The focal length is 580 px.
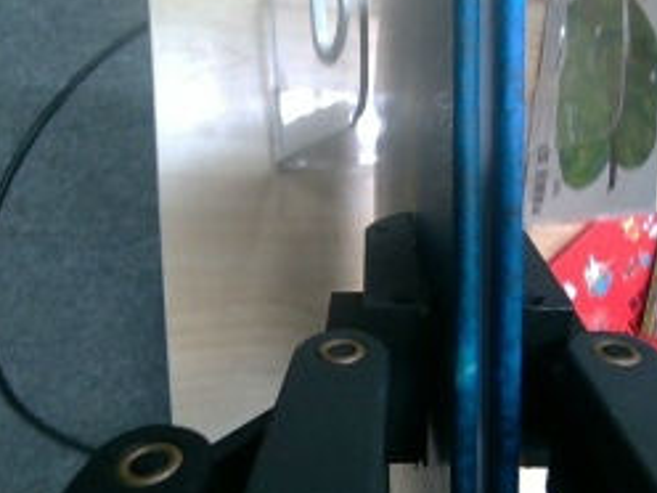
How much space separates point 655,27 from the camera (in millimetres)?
304

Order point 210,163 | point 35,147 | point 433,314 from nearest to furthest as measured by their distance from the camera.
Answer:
point 433,314
point 210,163
point 35,147

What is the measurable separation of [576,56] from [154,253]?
2.455 feet

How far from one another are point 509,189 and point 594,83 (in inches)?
13.01

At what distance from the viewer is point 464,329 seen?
0.234 feet

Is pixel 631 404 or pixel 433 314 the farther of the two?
pixel 433 314

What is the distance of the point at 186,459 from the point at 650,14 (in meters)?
0.35

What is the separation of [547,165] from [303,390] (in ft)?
1.19

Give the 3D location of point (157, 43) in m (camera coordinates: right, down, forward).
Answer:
(-0.097, -0.116, 0.340)

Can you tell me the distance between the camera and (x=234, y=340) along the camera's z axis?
0.35 m

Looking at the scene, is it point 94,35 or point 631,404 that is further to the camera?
point 94,35

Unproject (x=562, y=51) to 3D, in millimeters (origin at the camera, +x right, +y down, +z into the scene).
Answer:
(163, -135, 386)

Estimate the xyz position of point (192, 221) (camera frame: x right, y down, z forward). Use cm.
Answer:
(-7.9, -1.5, 34.6)

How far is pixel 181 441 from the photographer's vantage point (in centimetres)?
6.5

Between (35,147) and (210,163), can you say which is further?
(35,147)

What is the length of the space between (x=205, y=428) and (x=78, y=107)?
0.73 metres

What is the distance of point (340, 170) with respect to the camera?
37.4 centimetres

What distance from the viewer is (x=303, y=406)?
66mm

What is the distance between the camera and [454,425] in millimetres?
72

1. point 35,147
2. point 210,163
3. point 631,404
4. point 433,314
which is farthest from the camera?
point 35,147

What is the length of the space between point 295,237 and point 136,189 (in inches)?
25.79

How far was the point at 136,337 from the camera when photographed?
0.95 m

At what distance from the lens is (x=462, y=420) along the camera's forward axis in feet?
0.23
